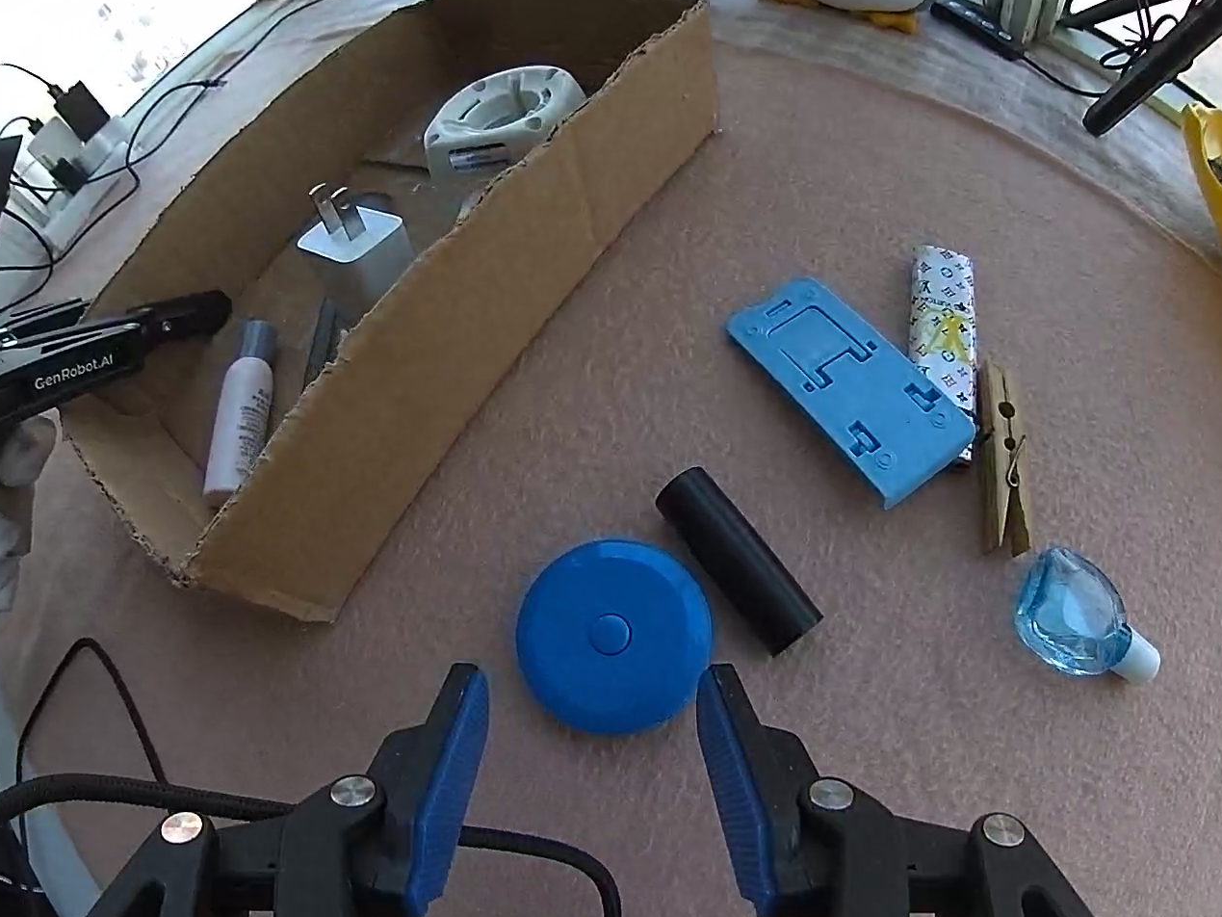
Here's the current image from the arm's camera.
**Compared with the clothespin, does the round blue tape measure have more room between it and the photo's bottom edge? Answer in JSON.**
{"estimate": "no"}

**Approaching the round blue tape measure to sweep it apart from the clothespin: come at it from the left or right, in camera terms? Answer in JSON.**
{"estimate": "right"}

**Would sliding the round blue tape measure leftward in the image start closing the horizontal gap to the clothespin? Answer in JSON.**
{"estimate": "no"}

